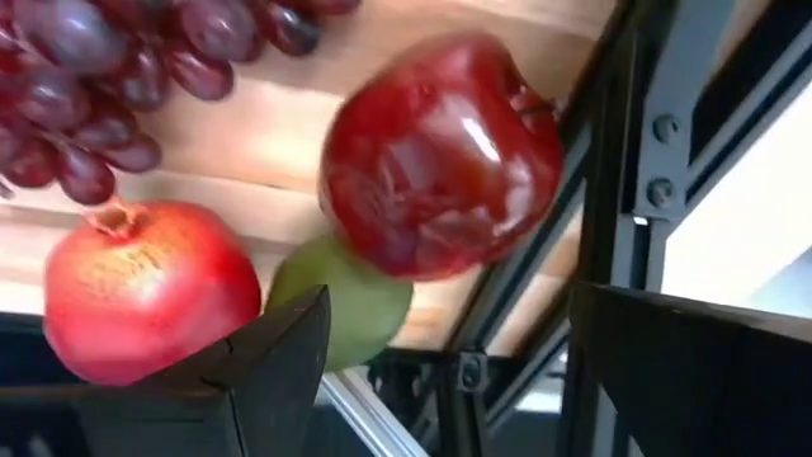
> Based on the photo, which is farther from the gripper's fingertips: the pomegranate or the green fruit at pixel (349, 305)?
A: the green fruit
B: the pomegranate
B
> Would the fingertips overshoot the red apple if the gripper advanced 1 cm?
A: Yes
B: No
B
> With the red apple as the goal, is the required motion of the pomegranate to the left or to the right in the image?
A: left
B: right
B
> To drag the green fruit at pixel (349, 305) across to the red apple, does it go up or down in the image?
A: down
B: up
B
